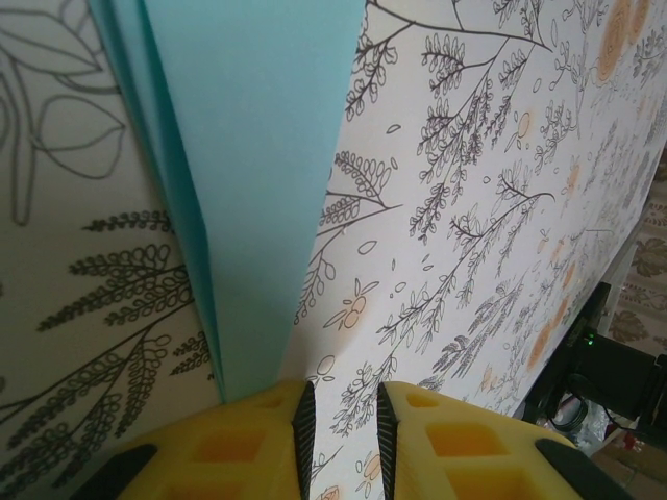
In camera coordinates, the surface at [522, 208] has a depth of 171 mm.
The depth of the surface at [317, 71] is 68 mm.
The straight-line distance between the surface at [338, 201] and the surface at [319, 332] is 31 mm.
Depth-wise, the surface at [485, 144] exceeds the surface at [332, 166] by 46 mm.
Between the surface at [142, 207] and the surface at [338, 201], the one closer to the camera is the surface at [142, 207].
In camera coordinates, the surface at [319, 332] has a depth of 94 mm.
In the real scene, the surface at [332, 166] and the surface at [142, 207] are separated by 37 mm, point to point.
